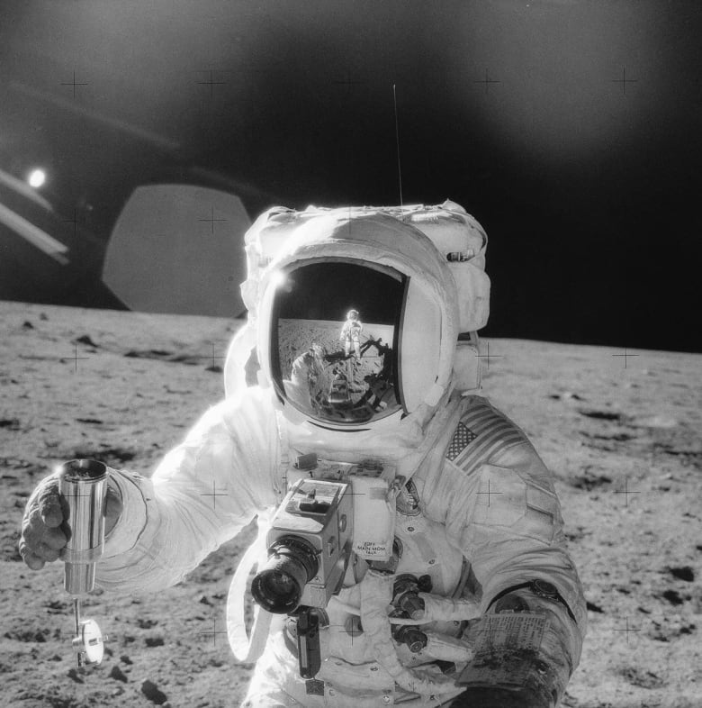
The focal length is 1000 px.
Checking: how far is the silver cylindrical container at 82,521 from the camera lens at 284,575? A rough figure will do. 1 foot
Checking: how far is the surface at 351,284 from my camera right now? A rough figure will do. 5 feet
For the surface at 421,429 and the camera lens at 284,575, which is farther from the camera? The surface at 421,429
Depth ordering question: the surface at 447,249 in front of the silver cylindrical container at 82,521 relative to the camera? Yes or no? No
